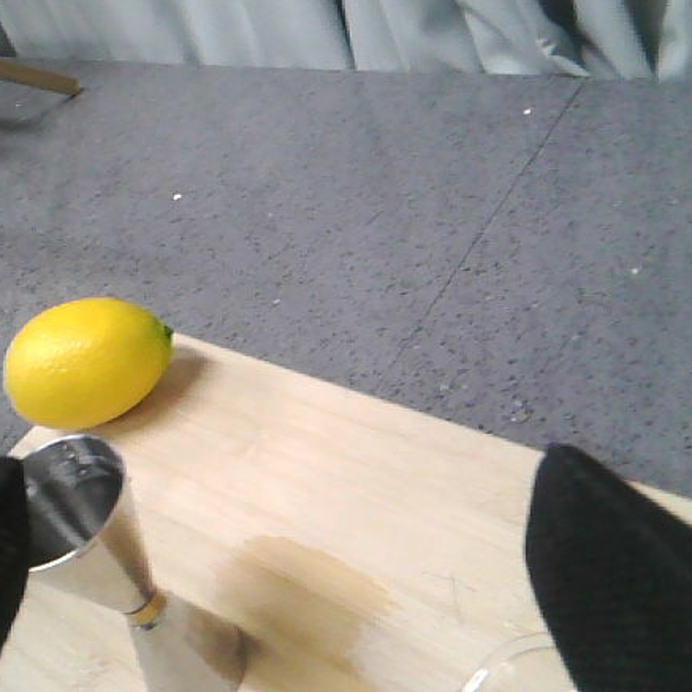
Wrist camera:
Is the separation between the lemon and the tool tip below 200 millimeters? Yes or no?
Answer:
No.
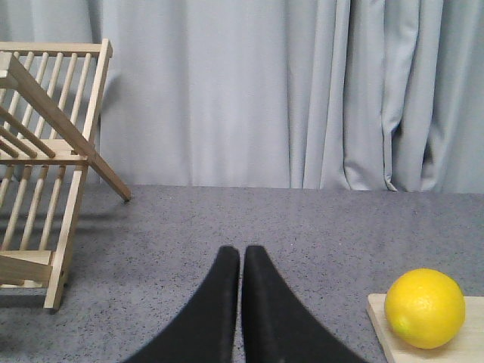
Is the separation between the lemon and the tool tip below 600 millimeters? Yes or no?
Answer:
Yes.
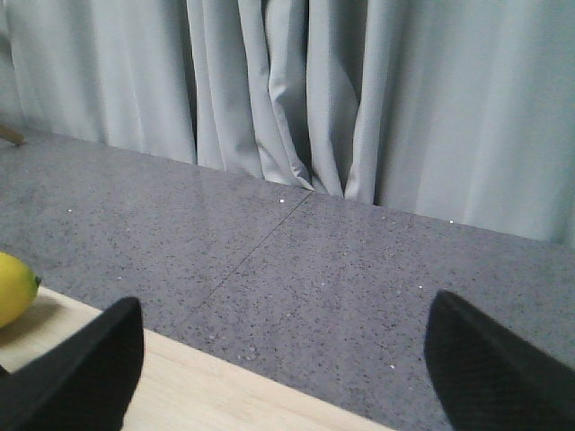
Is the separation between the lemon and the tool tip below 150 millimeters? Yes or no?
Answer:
No.
